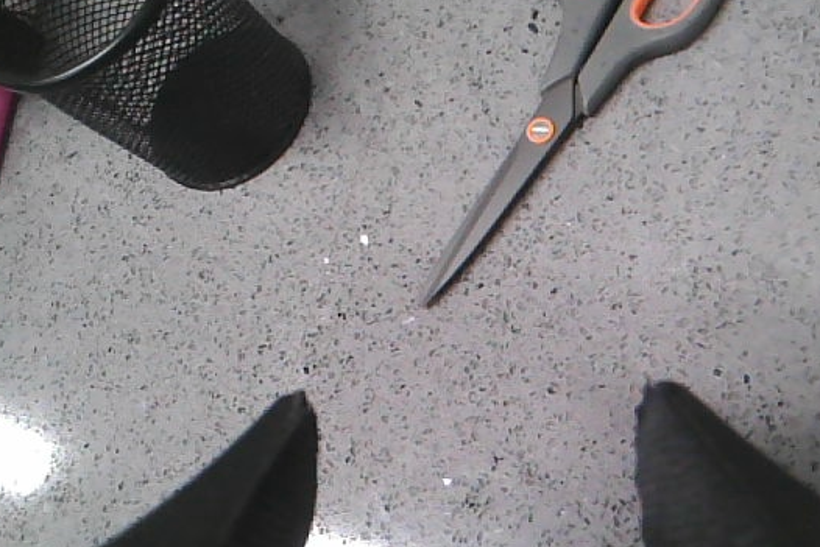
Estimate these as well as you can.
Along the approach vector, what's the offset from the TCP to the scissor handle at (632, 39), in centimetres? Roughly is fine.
20 cm
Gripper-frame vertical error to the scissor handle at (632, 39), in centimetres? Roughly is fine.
4 cm up
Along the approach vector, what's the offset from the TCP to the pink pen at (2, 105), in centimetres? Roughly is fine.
29 cm
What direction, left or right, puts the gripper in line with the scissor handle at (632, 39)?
Right
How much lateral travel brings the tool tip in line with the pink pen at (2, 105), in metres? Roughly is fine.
0.24 m to the left
